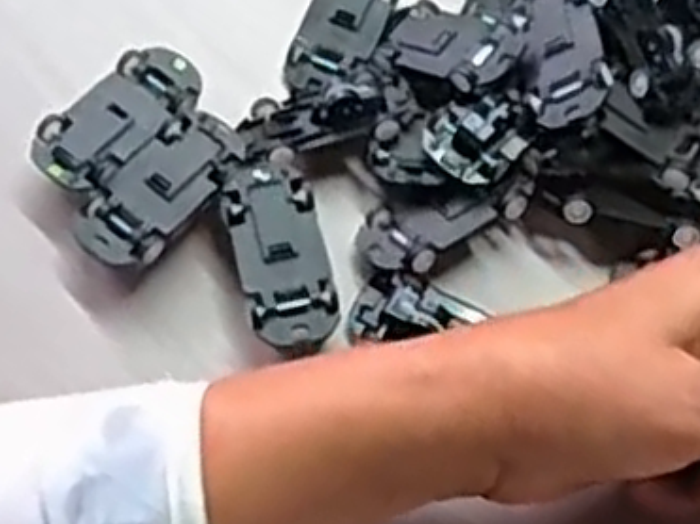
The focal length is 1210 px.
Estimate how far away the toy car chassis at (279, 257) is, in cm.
40.3
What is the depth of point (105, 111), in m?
0.416
